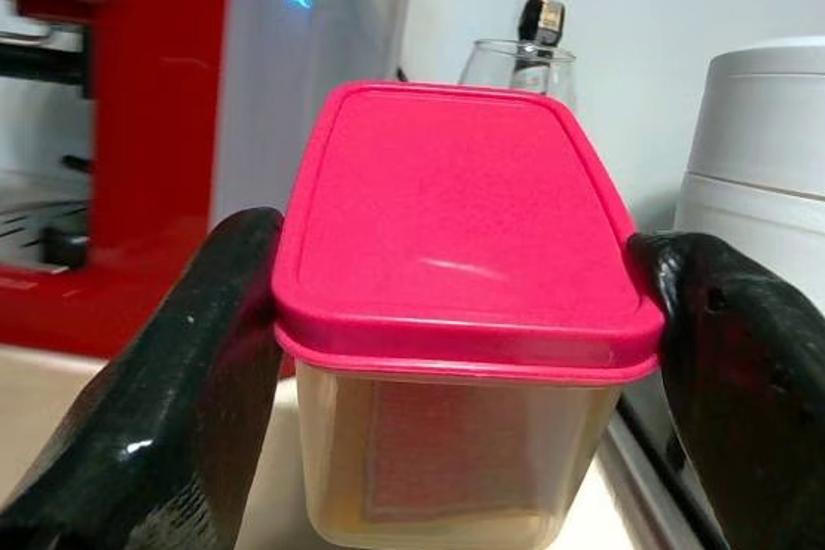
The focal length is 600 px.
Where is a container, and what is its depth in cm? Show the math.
Location: (467, 323)
Endpoints: (278, 313), (661, 326)
Size in pixels = √((661 − 278)² + (326 − 313)²) = 383 px
True size ≈ 5.1 cm
Depth = focal length × true size / size in pixels = 600 × 5.1 / 383 = 8.0 cm
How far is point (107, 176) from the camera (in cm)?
28.8
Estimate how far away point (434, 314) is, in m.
0.079
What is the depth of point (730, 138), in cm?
30.8
